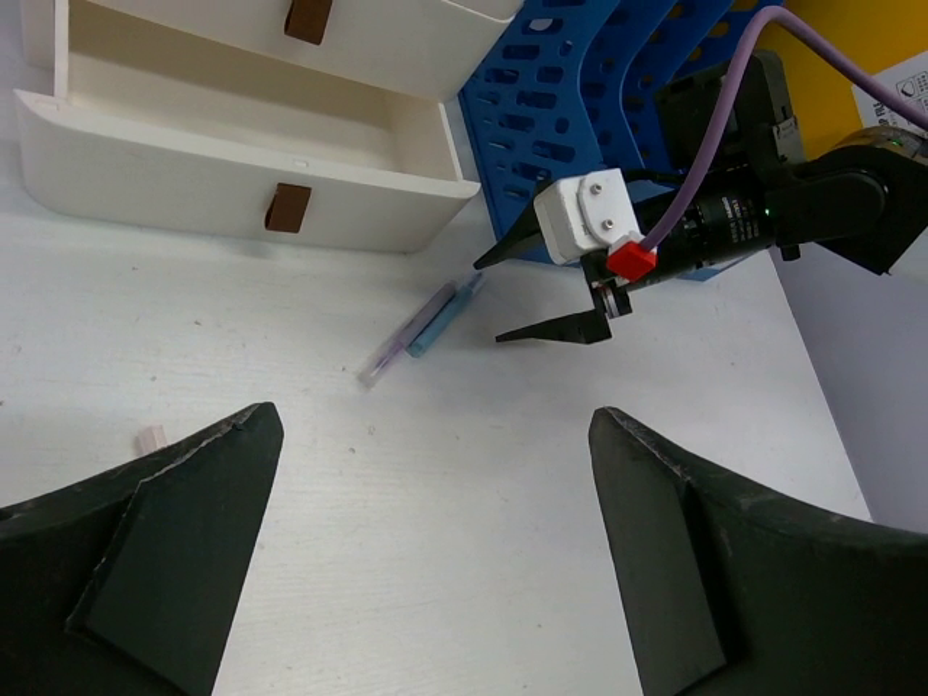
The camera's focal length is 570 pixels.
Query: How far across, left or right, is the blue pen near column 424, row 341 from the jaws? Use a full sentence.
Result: The lateral shift required before the jaws line up with the blue pen near column 424, row 341 is 1.7cm left.
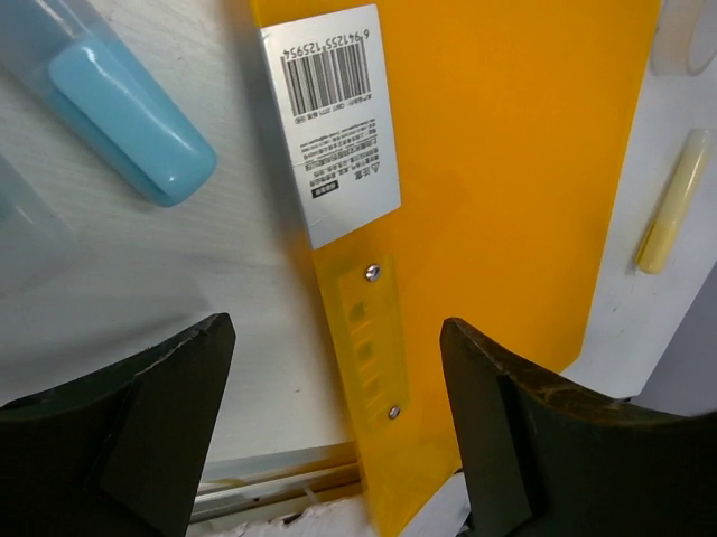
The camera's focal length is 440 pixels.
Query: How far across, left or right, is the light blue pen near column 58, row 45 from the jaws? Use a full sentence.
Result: The lateral shift required before the jaws line up with the light blue pen near column 58, row 45 is 5.9cm left.
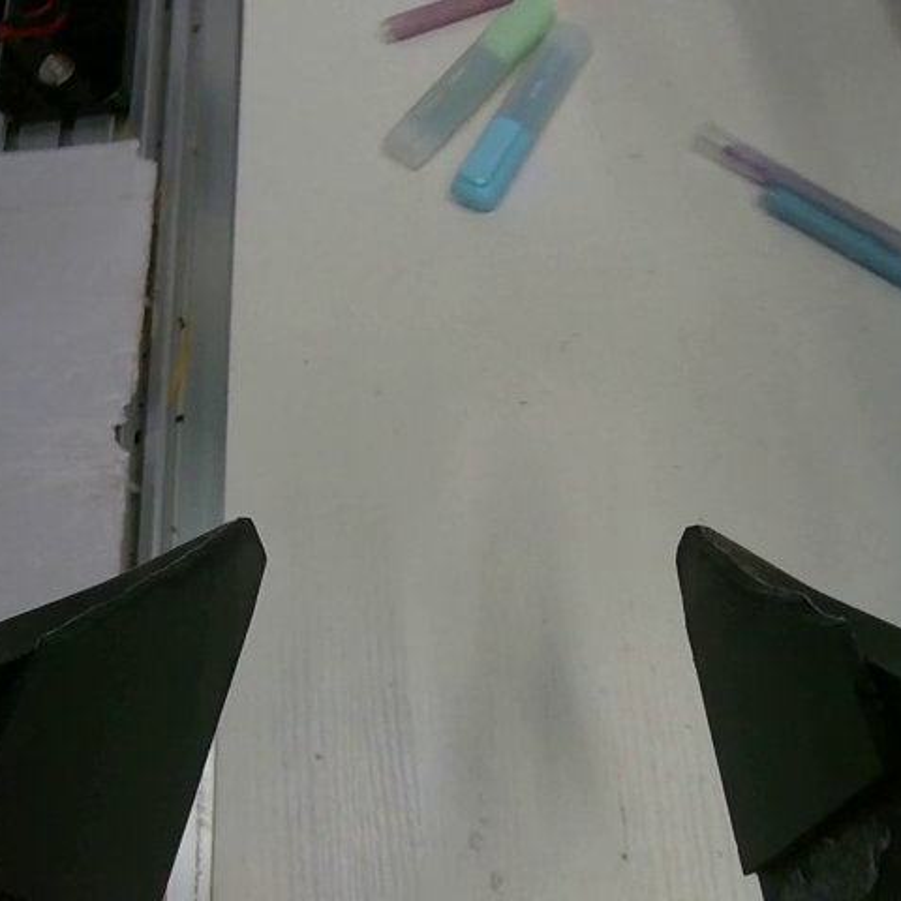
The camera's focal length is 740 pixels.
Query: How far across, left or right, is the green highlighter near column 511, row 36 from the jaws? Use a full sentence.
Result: The lateral shift required before the jaws line up with the green highlighter near column 511, row 36 is 1.1cm right.
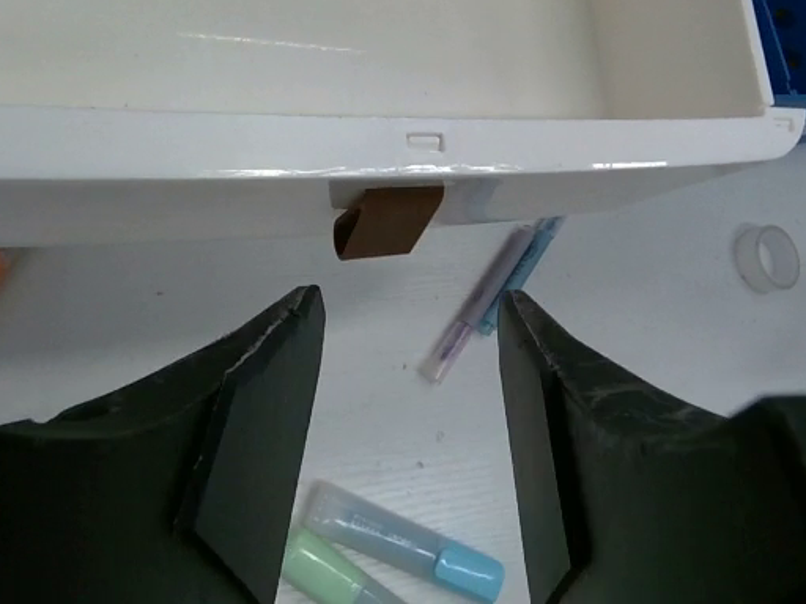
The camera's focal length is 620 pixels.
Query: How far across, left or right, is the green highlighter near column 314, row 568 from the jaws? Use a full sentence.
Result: The lateral shift required before the jaws line up with the green highlighter near column 314, row 568 is 5.2cm left.
